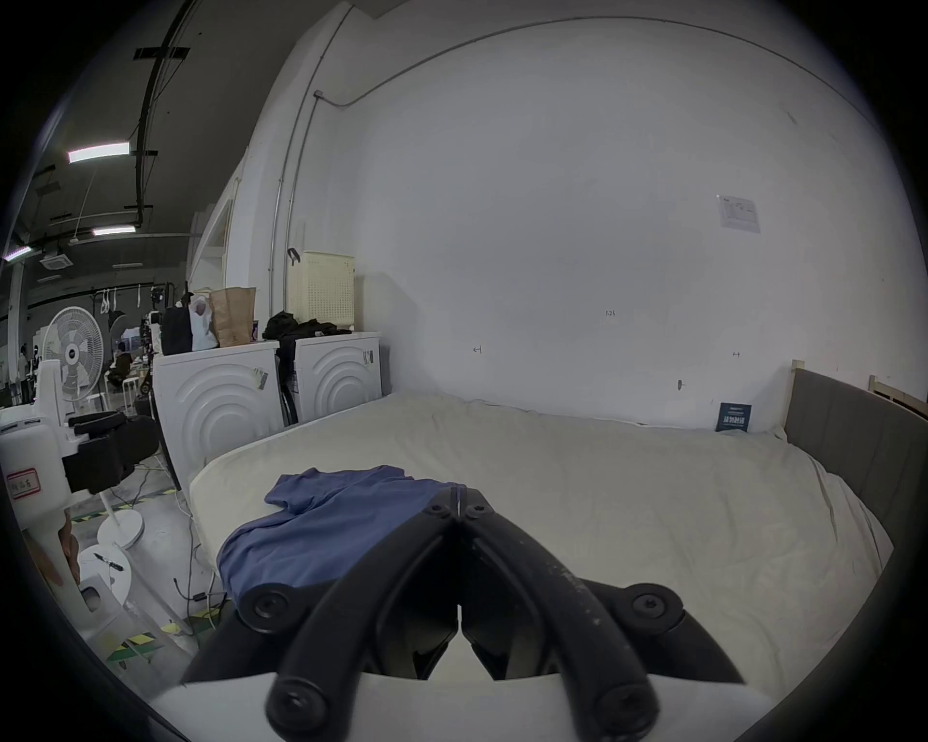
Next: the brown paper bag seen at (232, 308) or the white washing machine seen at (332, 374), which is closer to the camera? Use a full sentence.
Out of the brown paper bag seen at (232, 308) and the white washing machine seen at (332, 374), closest to the camera is the brown paper bag.
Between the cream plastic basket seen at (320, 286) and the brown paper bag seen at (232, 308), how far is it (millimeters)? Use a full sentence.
The direct distance between the brown paper bag seen at (232, 308) and the cream plastic basket seen at (320, 286) works out to 638 millimetres.
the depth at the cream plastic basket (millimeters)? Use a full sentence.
Judging by eye, the cream plastic basket is 1426 millimetres from the camera.
